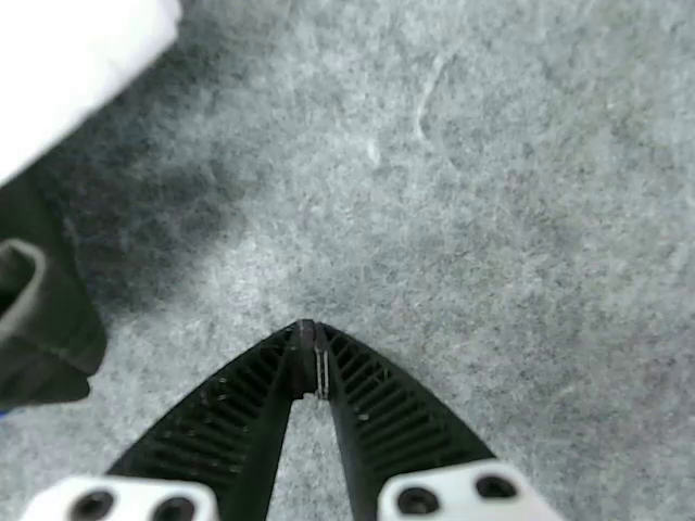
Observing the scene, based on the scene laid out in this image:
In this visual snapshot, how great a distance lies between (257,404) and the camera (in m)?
0.10

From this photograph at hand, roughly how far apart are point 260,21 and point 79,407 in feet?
0.35

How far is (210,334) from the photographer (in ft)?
0.41

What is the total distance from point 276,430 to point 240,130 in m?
0.07

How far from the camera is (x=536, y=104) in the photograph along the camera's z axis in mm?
116

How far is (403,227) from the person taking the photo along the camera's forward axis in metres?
0.12

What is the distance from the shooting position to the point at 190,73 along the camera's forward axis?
11.5cm

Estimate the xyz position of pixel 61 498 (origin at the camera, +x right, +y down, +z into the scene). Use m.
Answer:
(-0.039, 0.035, 0.071)

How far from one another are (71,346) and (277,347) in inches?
1.74

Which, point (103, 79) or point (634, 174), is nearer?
point (103, 79)

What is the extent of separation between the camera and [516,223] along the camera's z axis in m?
0.12

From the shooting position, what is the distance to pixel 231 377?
0.10 metres

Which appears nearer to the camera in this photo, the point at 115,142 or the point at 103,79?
the point at 103,79

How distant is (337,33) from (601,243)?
80mm

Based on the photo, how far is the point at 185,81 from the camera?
116mm

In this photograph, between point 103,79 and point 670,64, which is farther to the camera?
point 670,64

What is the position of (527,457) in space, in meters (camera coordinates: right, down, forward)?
(0.049, 0.053, 0.128)

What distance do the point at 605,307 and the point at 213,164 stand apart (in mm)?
102

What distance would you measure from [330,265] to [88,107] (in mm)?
63

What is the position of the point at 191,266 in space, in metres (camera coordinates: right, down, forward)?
(-0.036, 0.003, 0.123)

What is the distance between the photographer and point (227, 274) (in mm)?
123
